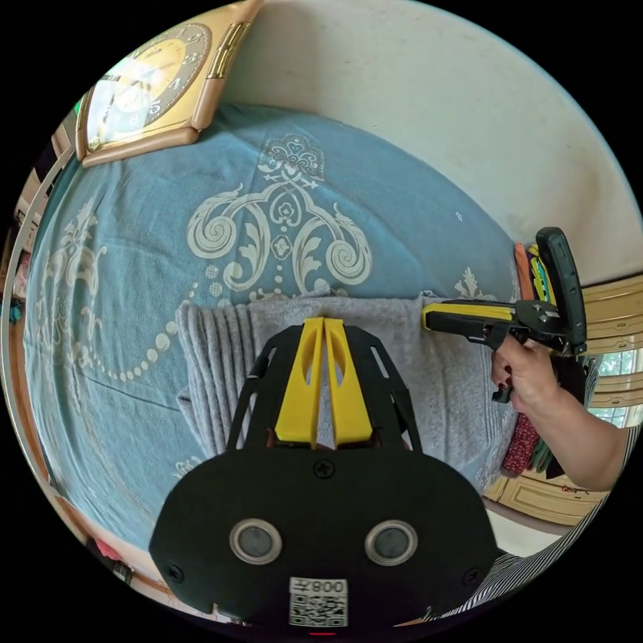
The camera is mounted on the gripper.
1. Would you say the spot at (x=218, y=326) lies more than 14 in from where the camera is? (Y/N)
N.
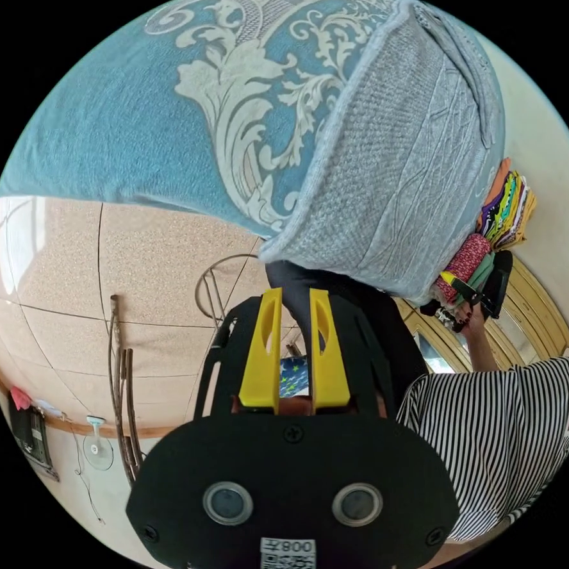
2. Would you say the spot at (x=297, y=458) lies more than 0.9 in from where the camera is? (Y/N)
Y.
